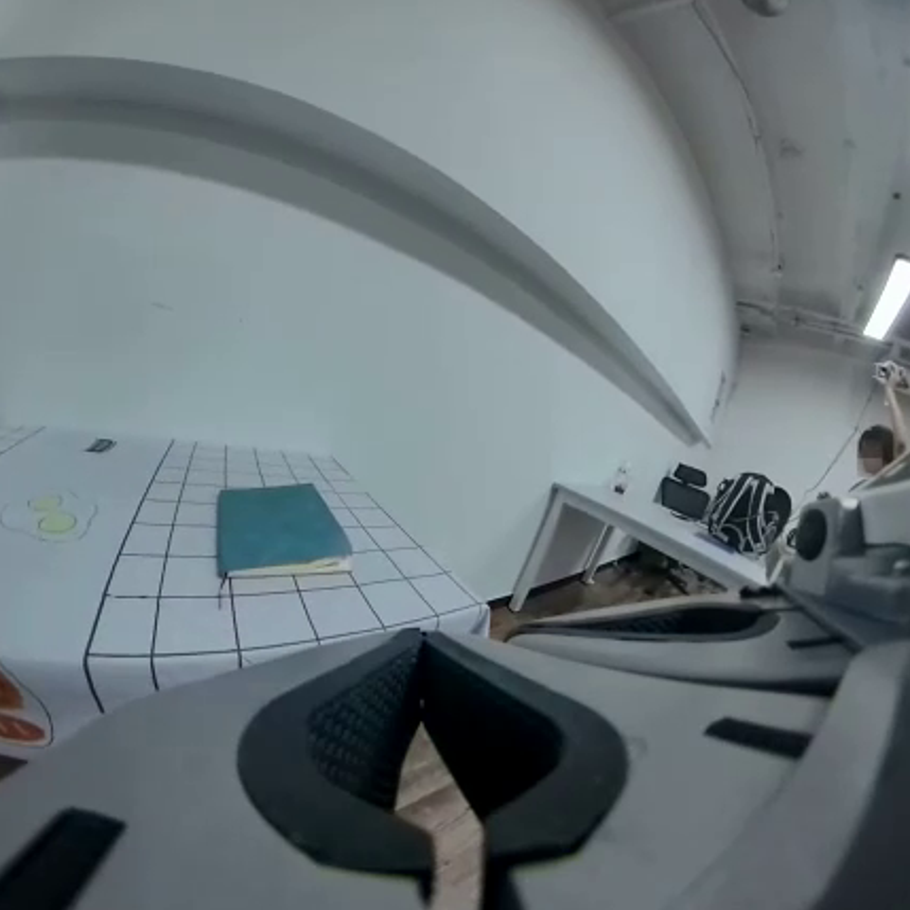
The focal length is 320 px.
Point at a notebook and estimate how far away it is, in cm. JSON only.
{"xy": [274, 529], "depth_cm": 37.6}
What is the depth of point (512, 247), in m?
0.81
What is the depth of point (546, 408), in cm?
126.1
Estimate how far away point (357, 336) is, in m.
0.76
